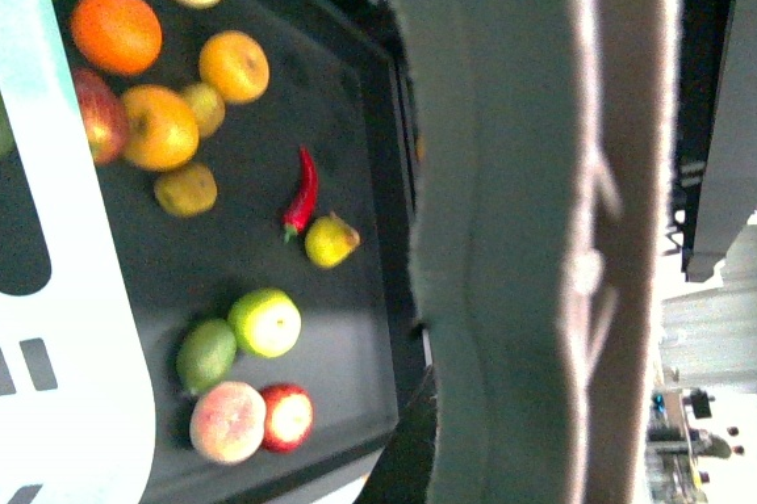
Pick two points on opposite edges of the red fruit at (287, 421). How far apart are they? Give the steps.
Real size ≈ 7.5 cm
Edges: (286, 383), (288, 450)
Apparent size = √((288 - 286)² + (450 - 383)²) = 67 px
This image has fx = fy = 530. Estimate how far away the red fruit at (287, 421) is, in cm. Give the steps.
Depth = focal length × real size / apparent size = 530 × 7.5 / 67 = 59.3 cm
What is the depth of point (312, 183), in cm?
76.7
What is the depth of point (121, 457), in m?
0.199
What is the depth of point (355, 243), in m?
0.769
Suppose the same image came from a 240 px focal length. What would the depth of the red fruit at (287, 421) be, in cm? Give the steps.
Depth = focal length × real size / apparent size = 240 × 7.5 / 67 = 26.9 cm
